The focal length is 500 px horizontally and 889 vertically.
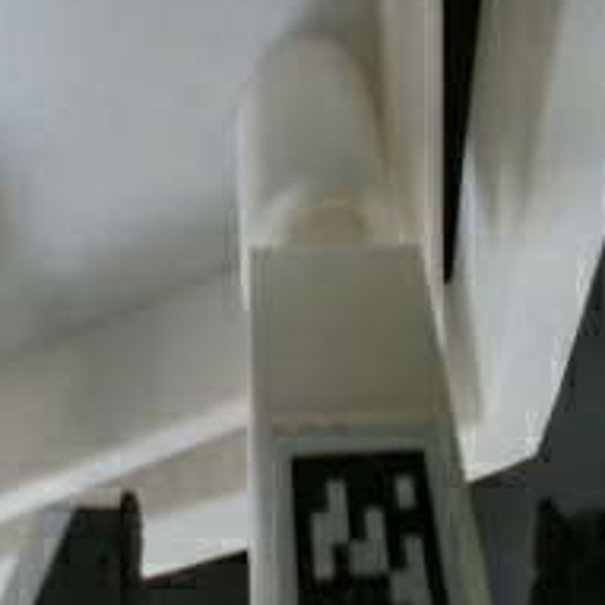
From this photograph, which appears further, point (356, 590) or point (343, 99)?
point (343, 99)

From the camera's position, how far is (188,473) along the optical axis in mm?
147

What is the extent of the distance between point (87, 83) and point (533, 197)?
0.097 meters

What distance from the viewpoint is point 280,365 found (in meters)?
0.078

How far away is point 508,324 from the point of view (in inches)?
4.79

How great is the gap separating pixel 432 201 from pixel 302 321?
0.047 metres

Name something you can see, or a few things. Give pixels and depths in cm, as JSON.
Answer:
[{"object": "upright leg", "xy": [356, 359], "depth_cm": 7.9}]

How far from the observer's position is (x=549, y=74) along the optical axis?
8.9 cm

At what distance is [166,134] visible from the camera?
119 millimetres

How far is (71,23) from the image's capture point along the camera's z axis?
0.104 meters

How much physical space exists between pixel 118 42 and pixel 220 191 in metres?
0.032

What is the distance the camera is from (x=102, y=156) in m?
0.120

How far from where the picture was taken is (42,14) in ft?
0.337

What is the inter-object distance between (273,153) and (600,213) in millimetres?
70

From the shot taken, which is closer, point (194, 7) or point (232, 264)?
point (194, 7)

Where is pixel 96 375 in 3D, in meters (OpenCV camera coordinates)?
(-0.057, 0.011, 0.140)

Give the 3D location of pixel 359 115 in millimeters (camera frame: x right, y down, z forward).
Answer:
(12, -22, 102)

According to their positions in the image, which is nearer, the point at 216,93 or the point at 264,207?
the point at 264,207
